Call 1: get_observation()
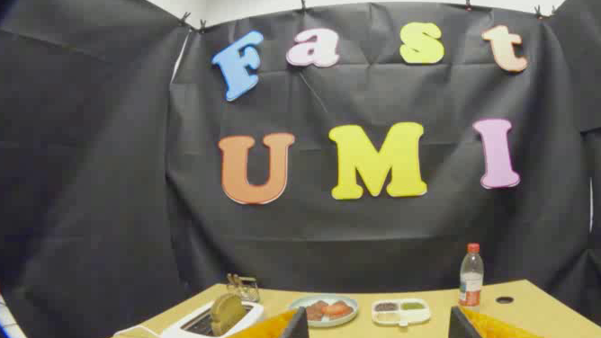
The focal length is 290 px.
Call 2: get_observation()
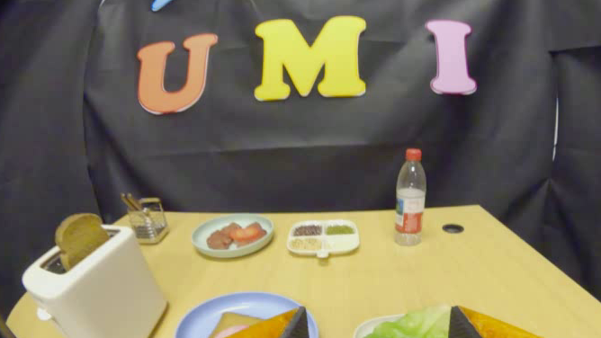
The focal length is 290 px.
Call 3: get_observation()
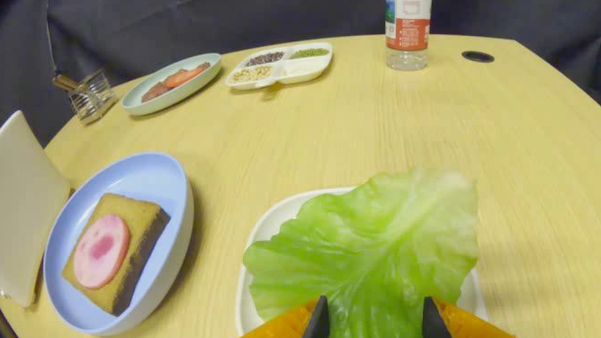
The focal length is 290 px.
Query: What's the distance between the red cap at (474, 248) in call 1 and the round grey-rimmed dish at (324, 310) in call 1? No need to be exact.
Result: distance from the red cap at (474, 248) in call 1 to the round grey-rimmed dish at (324, 310) in call 1 is roughly 451 millimeters
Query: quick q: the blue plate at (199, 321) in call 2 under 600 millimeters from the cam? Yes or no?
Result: Yes
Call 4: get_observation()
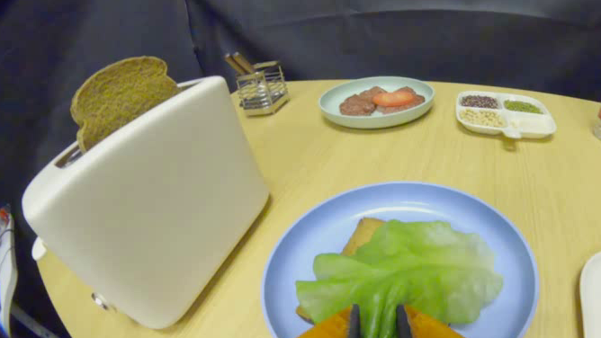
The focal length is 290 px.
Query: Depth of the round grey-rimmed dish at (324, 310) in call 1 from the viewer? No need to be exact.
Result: The distance from the camera to the round grey-rimmed dish at (324, 310) in call 1 comes out to 712 millimeters.
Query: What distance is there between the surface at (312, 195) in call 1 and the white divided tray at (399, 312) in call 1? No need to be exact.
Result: From the surface at (312, 195) in call 1 to the white divided tray at (399, 312) in call 1 it is 569 millimeters.
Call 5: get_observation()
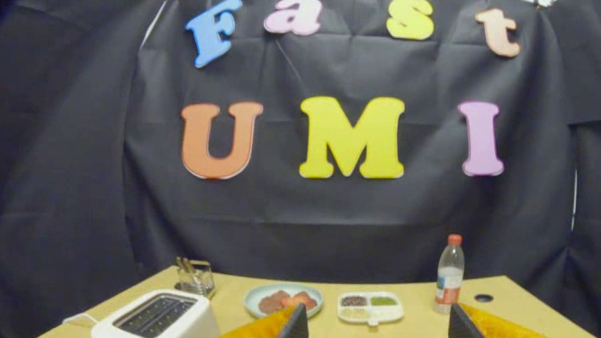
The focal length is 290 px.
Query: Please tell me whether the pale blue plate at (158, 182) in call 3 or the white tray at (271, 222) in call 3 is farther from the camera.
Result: As for the pale blue plate at (158, 182) in call 3 and the white tray at (271, 222) in call 3, the farther away is the pale blue plate.
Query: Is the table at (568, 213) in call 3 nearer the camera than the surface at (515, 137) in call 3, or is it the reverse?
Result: Between the table at (568, 213) in call 3 and the surface at (515, 137) in call 3, the one more in the foreground is the table at (568, 213) in call 3.
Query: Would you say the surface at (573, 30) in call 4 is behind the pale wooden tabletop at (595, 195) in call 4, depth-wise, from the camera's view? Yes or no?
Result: Yes
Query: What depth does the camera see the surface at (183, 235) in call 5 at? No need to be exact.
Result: The surface at (183, 235) in call 5 is at a depth of 977 millimeters.
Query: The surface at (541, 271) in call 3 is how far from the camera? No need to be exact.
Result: The surface at (541, 271) in call 3 appears at a camera distance of 126 millimeters.
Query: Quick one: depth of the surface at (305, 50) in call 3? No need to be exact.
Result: The distance from the camera to the surface at (305, 50) in call 3 is 493 millimeters.
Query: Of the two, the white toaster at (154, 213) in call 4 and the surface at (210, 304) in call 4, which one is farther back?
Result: Depth comparison of the white toaster at (154, 213) in call 4 and the surface at (210, 304) in call 4: the farther is the surface at (210, 304) in call 4.
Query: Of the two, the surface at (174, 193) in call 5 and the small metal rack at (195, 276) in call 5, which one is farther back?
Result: Comparing the small metal rack at (195, 276) in call 5 and the surface at (174, 193) in call 5, the more distant object is the surface at (174, 193) in call 5.
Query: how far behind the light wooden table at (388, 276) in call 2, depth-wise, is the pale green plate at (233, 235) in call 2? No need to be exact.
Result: The range offset of the pale green plate at (233, 235) in call 2 beyond the light wooden table at (388, 276) in call 2 is 176 millimeters.
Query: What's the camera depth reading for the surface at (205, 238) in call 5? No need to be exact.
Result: The estimated depth of the surface at (205, 238) in call 5 from the camera is 973 millimeters.
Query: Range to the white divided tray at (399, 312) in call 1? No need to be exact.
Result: Along the camera's viewing axis, the white divided tray at (399, 312) in call 1 is 655 millimeters out.
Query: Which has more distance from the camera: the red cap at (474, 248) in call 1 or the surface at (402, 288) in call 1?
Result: Out of the surface at (402, 288) in call 1 and the red cap at (474, 248) in call 1, the one further from the camera is the surface at (402, 288) in call 1.
